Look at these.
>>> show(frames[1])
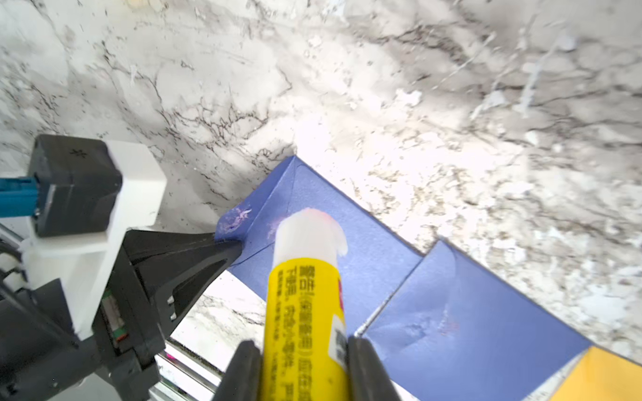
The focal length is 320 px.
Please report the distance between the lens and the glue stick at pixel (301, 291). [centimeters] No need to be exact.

8cm

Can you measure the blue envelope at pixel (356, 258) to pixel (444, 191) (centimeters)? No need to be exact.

8cm

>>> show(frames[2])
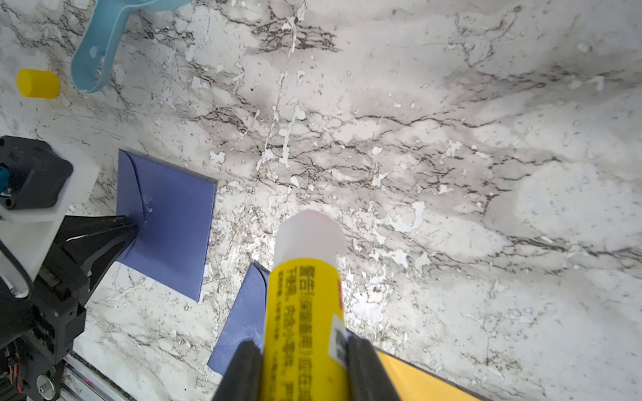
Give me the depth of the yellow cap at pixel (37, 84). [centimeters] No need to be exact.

28cm

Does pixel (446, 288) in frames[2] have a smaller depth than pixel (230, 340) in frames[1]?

Yes

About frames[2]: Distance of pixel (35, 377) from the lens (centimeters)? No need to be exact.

37cm

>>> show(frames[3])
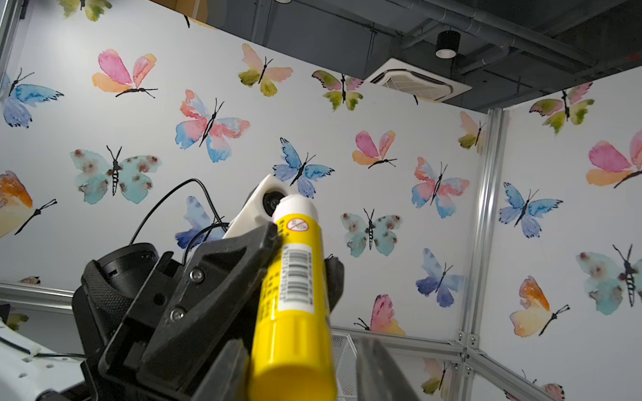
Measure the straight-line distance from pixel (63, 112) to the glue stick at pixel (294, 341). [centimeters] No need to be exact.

67cm

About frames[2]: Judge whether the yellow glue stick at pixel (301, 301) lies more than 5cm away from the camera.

Yes

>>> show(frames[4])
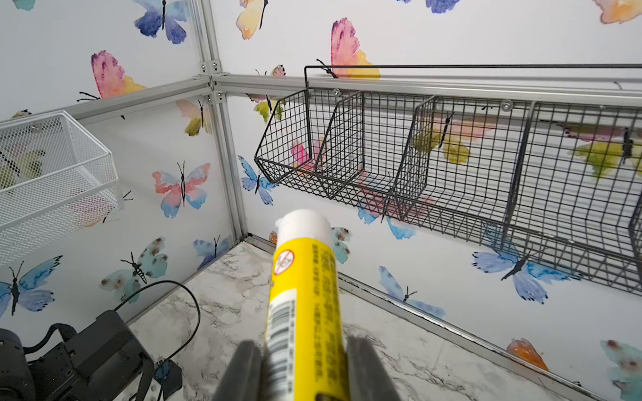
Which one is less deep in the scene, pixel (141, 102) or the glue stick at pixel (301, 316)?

The glue stick at pixel (301, 316)

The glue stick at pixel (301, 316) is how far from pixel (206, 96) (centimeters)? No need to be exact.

74cm

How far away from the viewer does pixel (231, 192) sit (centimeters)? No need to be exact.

83cm

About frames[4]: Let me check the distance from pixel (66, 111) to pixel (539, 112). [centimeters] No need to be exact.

70cm

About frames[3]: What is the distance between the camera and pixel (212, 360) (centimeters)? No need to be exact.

13cm

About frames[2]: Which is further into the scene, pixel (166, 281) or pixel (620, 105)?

Pixel (166, 281)

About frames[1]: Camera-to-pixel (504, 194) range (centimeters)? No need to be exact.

20cm

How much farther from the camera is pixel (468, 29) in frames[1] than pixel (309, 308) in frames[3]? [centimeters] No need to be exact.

8cm

